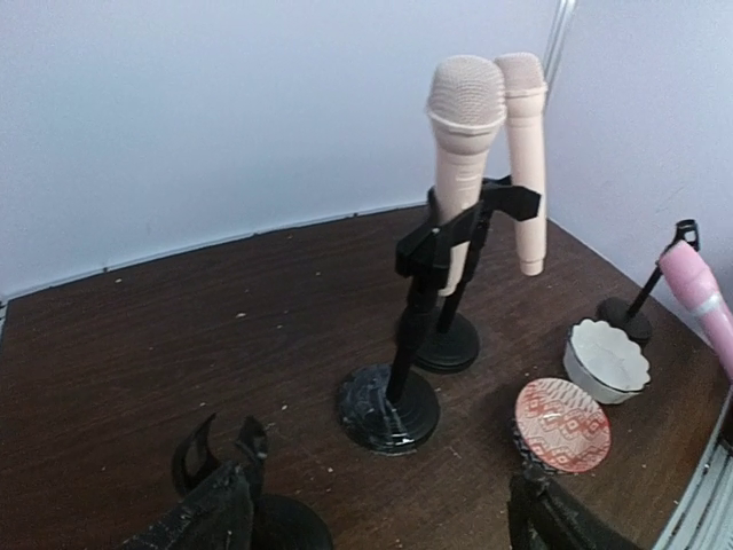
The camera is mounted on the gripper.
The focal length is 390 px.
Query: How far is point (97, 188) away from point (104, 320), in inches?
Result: 7.7 in
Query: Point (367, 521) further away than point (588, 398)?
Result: no
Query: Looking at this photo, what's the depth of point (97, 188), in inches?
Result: 17.8 in
